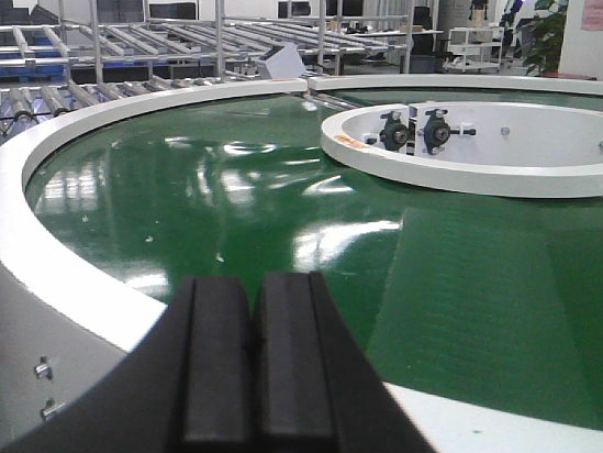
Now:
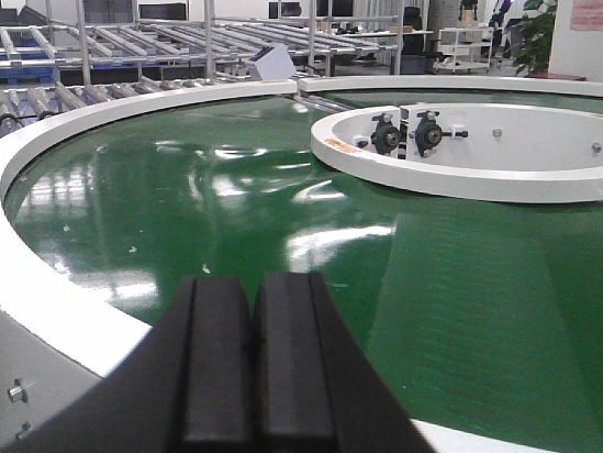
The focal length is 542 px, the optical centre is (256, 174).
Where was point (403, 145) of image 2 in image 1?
[411, 143]
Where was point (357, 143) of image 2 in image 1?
[366, 140]
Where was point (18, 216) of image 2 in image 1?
[36, 207]
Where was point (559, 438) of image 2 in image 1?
[556, 414]
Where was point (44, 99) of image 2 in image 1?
[58, 97]
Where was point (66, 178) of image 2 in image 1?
[78, 173]
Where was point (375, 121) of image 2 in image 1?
[383, 119]
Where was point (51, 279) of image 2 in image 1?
[76, 265]
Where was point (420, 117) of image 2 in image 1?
[428, 115]
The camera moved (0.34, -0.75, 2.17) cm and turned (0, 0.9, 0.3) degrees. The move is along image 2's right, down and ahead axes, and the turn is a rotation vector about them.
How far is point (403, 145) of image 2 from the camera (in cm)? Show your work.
In image 1: (411, 143)
Lens distortion: small
Without the rotation = (411, 143) rotated by (0, -0.9, -0.3) degrees = (402, 142)
Disparity in y = 142 − 145 = -3 px, too small to triangulate
Depth by eye ≈ 123.4 cm
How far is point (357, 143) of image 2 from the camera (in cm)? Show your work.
In image 1: (366, 140)
Lens distortion: small
Without the rotation = (366, 140) rotated by (0, -0.9, -0.3) degrees = (357, 140)
Disparity in y = 140 − 143 = -3 px, too small to triangulate
Depth by eye ≈ 115.6 cm
